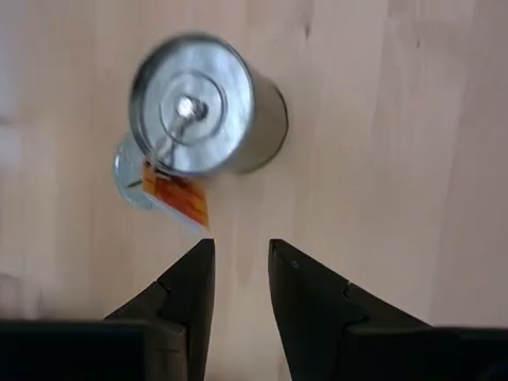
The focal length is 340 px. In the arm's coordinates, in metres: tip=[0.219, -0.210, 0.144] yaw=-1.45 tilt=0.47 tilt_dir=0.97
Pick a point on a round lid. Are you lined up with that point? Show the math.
Round lid: pixel (192, 101)
Where the gripper would land: (297, 209)
Offset right in the image ≈ -0.044 m
Offset up in the image ≈ 0.066 m
Image right, in the arm's axes = (cos(yaw), sin(yaw)) = (cos(-1.45), sin(-1.45)) = (0.121, -0.993)
Image up, in the arm's axes = (-sin(yaw), cos(yaw)) = (0.993, 0.121)
Move = offset right × image right + offset up × image up = -0.044 × (0.121, -0.993) + 0.066 × (0.993, 0.121) = (0.060, 0.052) m
New position = tip + move = (0.219, -0.210) + (0.060, 0.052) = (0.279, -0.158) m
Distance to move = √(0.060² + 0.052²) = 0.079 m
Lined up (within 0.02 m)? 0.079 ≥ 0.02, so no
